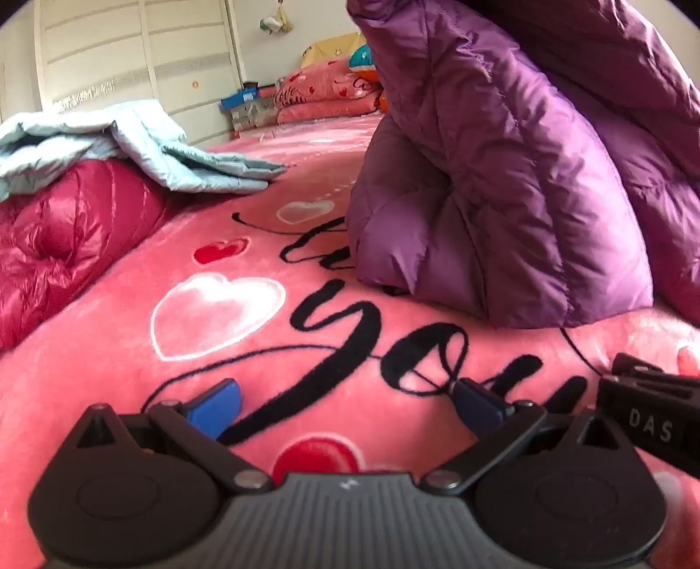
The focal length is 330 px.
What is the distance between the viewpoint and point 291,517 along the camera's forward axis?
5.1 cm

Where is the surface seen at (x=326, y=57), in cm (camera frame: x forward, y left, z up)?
(121.9, 10.0, 118.0)

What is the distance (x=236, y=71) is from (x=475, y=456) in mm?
2680

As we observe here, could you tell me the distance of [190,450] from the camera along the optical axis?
7.0cm

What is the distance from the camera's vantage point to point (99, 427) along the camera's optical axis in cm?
7.3

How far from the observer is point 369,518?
2.02 inches

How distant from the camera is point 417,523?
0.049 metres

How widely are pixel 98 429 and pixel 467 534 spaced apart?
102 millimetres

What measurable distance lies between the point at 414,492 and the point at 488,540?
19 millimetres

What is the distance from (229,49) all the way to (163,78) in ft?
1.962

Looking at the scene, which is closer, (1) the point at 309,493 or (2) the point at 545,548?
(2) the point at 545,548

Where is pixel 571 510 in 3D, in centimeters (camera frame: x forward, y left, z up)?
(4.3, -4.4, -4.0)

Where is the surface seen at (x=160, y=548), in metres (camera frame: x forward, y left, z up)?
(0.038, 0.033, -0.042)

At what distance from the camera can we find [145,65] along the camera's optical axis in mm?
1408

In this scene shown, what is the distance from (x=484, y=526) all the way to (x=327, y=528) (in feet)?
0.096

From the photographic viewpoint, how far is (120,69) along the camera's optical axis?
1.280 meters

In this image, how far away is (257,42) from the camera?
169.6cm

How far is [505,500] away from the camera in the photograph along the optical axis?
2.02 inches

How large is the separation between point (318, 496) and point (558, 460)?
0.055 m
